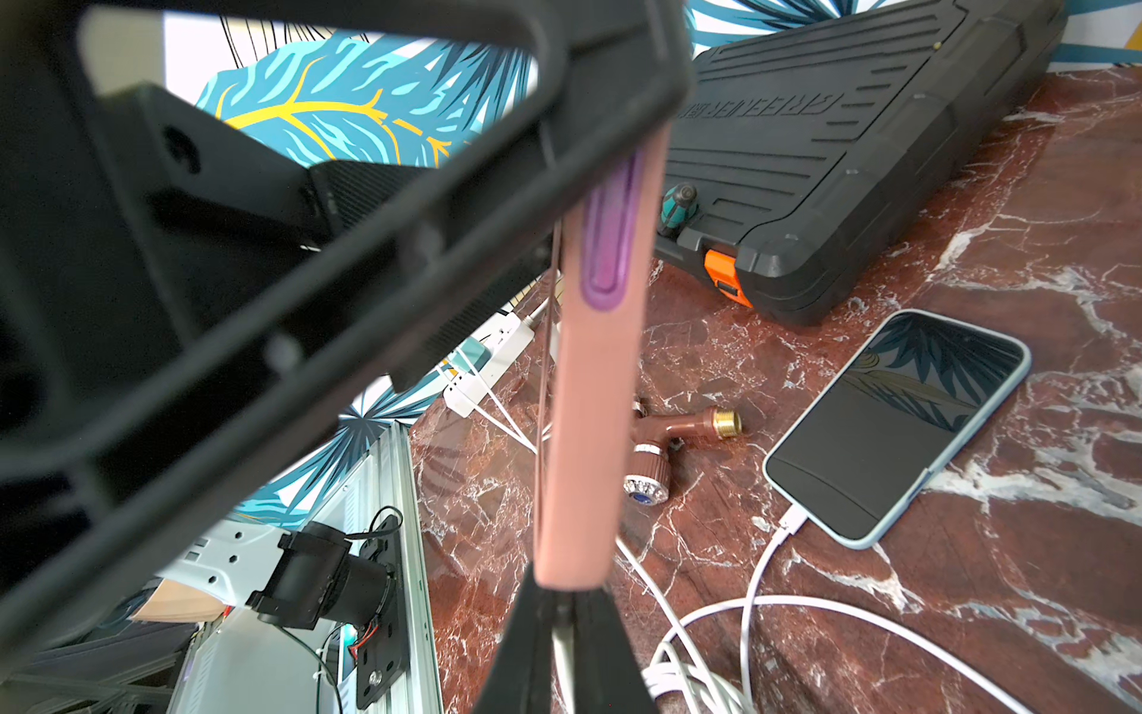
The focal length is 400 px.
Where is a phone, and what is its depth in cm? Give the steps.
Location: (913, 395)
Edge pixels: (809, 514), (975, 325)
Apparent span = √((975 − 809)² + (514 − 325)²) = 252 px
Real span ≈ 15.3 cm
Depth = focal length × real span ÷ apparent span = 400 × 15.3 ÷ 252 = 24.3 cm
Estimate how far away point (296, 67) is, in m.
0.500
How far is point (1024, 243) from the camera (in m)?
0.267
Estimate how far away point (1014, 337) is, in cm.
24.5
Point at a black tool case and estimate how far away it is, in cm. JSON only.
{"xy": [834, 115], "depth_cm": 32.8}
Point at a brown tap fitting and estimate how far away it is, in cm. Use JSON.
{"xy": [715, 422], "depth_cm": 31.3}
